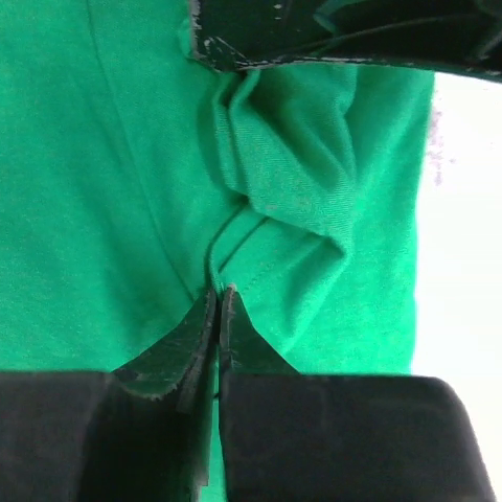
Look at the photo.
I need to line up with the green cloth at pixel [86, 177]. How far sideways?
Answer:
left by 4.2 centimetres
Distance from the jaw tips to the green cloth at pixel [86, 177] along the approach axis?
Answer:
around 1.9 centimetres
